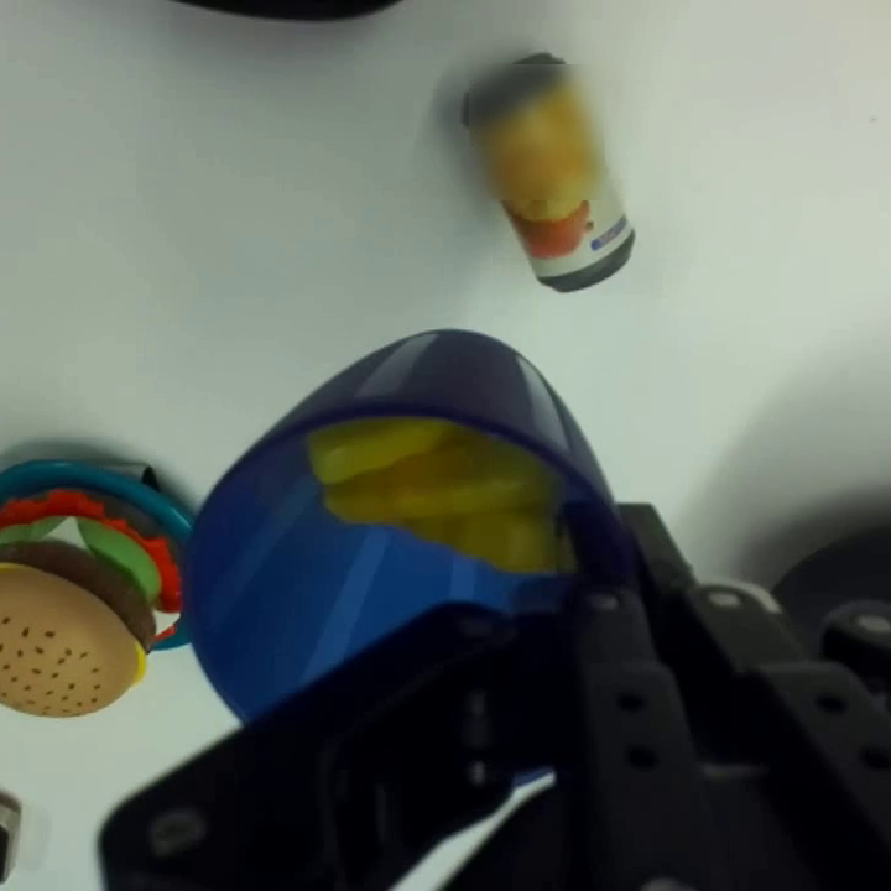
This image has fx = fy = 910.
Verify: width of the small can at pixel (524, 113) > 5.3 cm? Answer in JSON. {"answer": false}
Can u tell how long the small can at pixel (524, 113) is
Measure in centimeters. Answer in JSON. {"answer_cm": 5.7}
